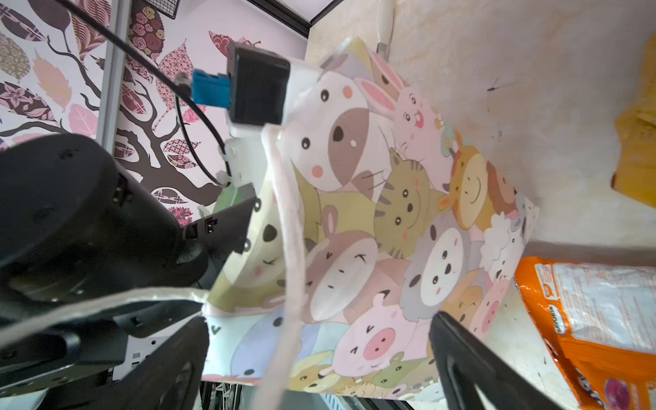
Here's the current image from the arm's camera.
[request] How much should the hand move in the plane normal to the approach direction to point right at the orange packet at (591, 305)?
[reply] Right 21.7 cm and down 6.7 cm
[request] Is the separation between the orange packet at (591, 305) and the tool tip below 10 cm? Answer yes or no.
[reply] No
